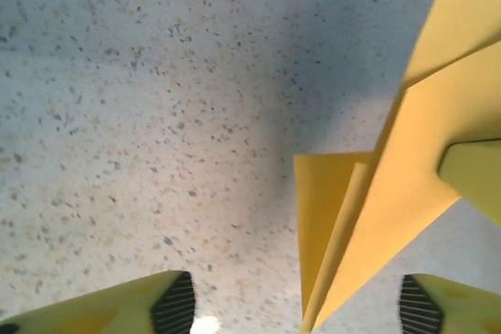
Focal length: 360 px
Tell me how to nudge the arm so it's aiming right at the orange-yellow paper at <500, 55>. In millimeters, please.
74 mm right, then 46 mm up
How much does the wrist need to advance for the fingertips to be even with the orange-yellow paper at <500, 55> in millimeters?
68 mm
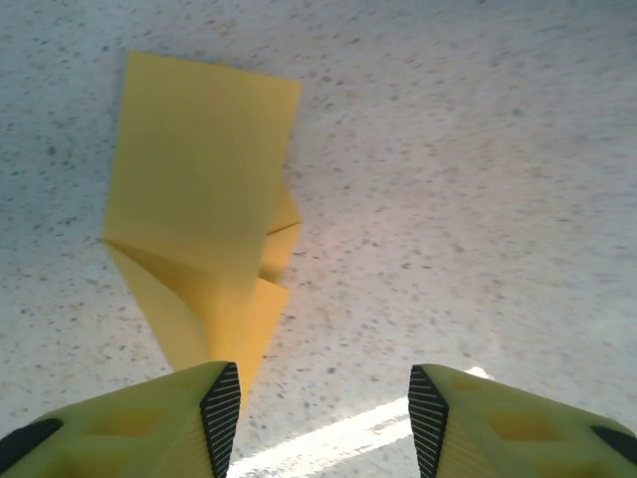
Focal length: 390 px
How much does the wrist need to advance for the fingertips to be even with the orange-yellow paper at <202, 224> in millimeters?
121 mm
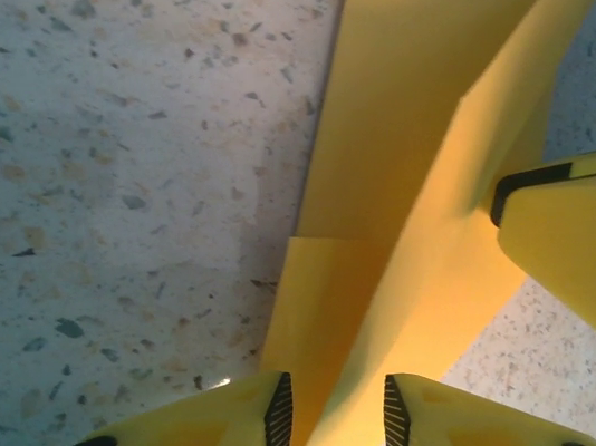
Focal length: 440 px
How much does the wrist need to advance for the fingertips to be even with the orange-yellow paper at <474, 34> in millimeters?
73 mm
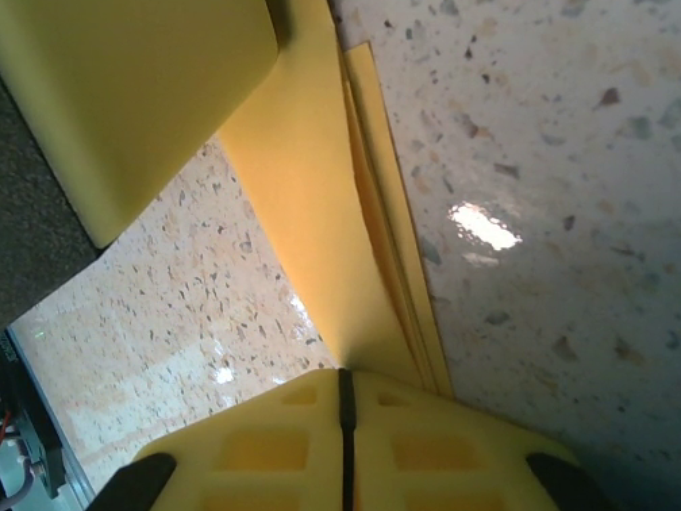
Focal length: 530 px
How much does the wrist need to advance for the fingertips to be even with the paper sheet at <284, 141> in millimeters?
18 mm
